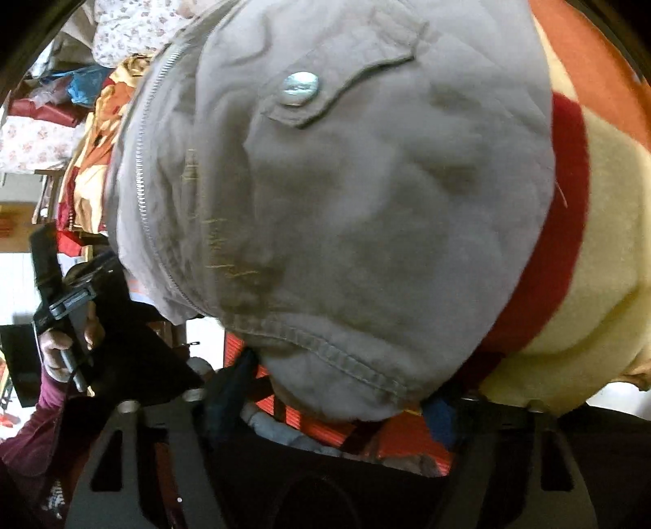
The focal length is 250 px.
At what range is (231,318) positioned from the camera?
0.106 meters

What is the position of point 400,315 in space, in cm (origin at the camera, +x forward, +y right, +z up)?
(7.4, 2.2, -1.2)

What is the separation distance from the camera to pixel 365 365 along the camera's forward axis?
0.269ft

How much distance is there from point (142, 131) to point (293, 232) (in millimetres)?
125

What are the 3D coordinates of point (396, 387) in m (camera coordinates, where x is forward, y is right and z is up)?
(0.079, 0.023, -0.038)

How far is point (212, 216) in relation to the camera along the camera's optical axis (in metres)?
0.088

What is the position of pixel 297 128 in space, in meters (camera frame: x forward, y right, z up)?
(0.066, -0.010, 0.045)

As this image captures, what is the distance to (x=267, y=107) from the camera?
6.8 cm

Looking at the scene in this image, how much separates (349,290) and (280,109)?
0.063m

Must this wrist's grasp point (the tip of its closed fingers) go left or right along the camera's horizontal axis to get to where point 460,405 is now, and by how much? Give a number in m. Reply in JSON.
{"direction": "right", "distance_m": 0.043}

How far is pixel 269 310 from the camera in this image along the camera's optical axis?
9.7cm

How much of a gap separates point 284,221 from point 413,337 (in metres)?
0.056

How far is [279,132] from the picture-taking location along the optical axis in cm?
6.9

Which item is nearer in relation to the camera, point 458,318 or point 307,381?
point 458,318

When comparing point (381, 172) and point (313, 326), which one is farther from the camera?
point (313, 326)

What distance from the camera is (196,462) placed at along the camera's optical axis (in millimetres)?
46

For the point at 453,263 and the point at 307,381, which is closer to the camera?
the point at 453,263

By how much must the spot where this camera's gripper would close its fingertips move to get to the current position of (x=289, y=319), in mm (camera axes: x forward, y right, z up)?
(-36, -16, 21)

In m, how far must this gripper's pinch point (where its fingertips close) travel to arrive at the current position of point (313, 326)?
0.045

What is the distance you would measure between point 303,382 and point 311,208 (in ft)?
0.226

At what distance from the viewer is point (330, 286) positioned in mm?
80

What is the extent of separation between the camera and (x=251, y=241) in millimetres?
87

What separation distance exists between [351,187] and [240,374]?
8.2 centimetres
